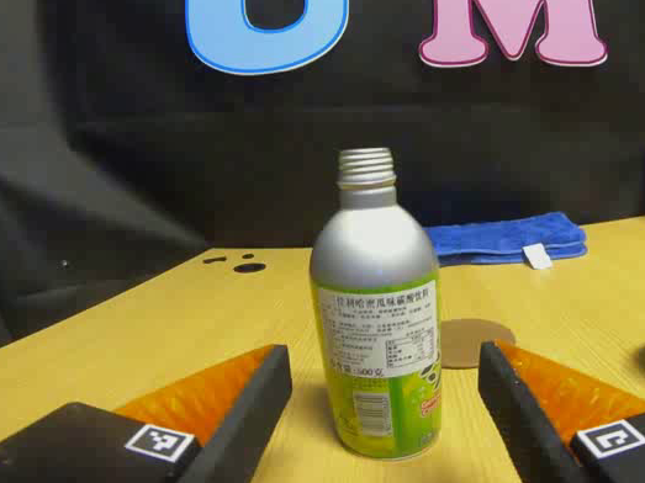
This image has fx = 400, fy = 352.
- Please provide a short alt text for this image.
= A metallic bottle with a printed label stands on a wooden table between two gripper fingers.
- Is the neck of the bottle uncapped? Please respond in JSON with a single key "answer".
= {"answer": "yes"}
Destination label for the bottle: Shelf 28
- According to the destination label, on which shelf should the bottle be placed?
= Shelf 28
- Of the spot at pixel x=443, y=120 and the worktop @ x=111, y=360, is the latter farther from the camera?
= no
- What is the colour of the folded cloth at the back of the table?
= Blue
